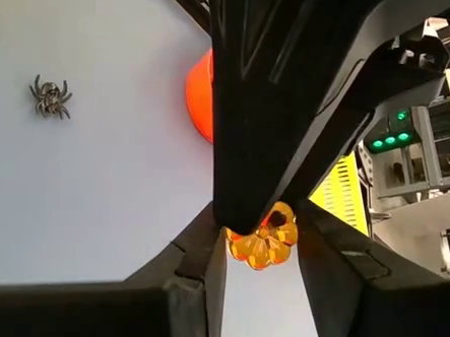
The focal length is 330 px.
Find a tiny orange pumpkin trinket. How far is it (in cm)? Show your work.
Pixel: (262, 242)
Edges: (234, 257), (294, 224)
Size in the image = sqrt((294 - 234)^2 + (257 - 224)^2) = 68 px
Physical size ≈ 2.0 cm
Distance = focal length * physical size / size in the image = 330 * 2.0 / 68 = 9.7 cm
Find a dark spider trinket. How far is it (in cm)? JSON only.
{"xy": [51, 94], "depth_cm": 23.0}
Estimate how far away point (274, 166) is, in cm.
7.9
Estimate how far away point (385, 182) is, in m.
3.49
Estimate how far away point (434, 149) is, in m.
3.10
